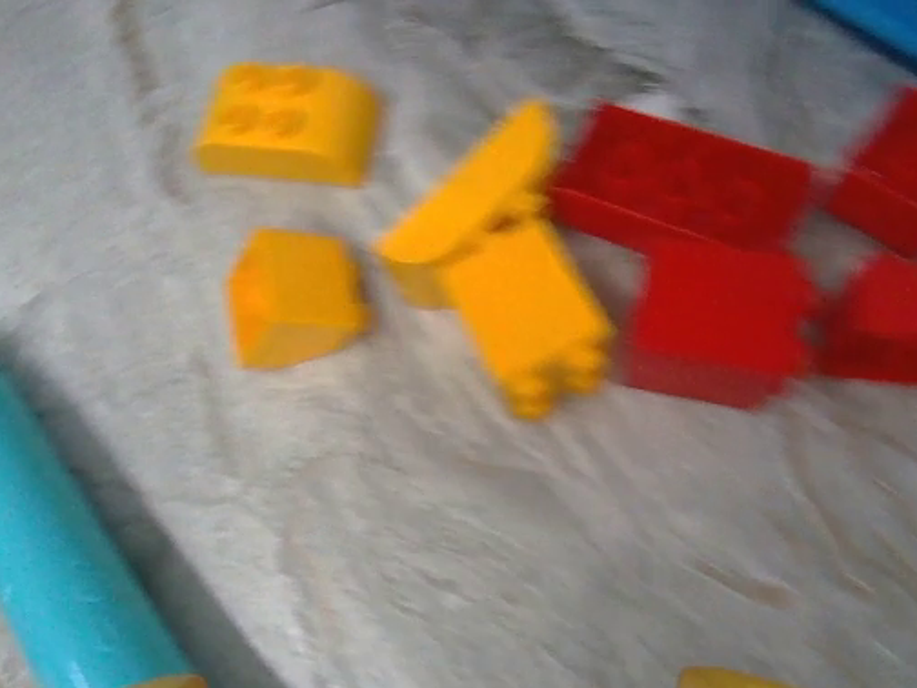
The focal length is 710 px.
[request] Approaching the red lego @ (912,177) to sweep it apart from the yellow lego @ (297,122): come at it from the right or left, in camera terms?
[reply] Left
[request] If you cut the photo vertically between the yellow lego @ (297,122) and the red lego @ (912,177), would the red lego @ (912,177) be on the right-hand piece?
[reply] Yes
